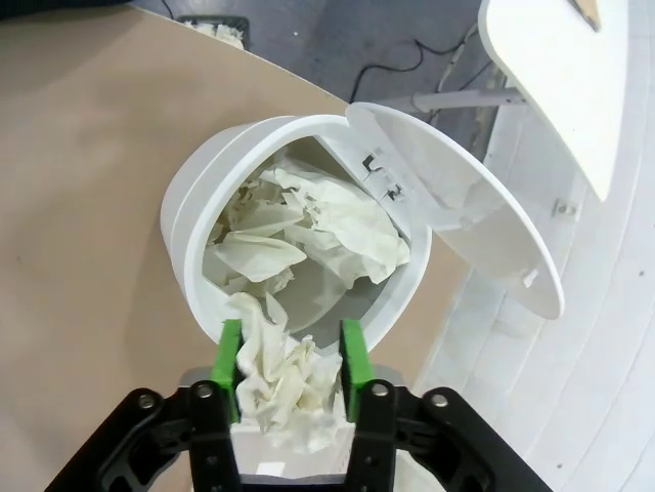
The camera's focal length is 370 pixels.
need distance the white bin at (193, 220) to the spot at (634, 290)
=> 134.8 centimetres
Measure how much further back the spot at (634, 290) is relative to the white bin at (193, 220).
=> 79.0 centimetres
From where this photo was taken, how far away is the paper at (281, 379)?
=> 13.0 centimetres
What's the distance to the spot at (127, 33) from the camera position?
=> 20.8 centimetres
